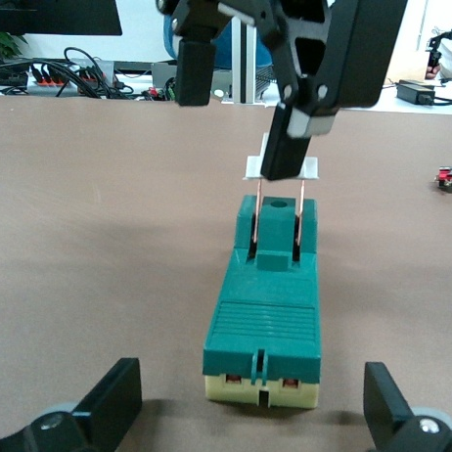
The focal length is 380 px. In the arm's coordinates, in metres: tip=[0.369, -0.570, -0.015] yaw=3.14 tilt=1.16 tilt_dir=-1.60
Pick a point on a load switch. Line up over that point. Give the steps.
Load switch: at (262, 313)
Going straight down, the gripper lands at: (252, 382)
Error right in the picture ≈ 0.003 m
Error up in the picture ≈ 0.003 m
Picture right, in the arm's axes = (cos(yaw), sin(yaw)) = (cos(3.14), sin(3.14)) = (-1.000, 0.002)
Picture up, in the arm's axes = (-sin(yaw), cos(yaw)) = (-0.002, -1.000)
Move = error right × picture right + error up × picture up = 0.003 × (-1.000, 0.002) + 0.003 × (-0.002, -1.000) = (-0.003, -0.003) m
Target = tip + move = (0.369, -0.570) + (-0.003, -0.003) = (0.366, -0.573) m
Length of the move = √((-0.003)² + (-0.003)²) = 0.004 m
Lined up before the move (within 0.02 m)? 0.004 < 0.02, so yes
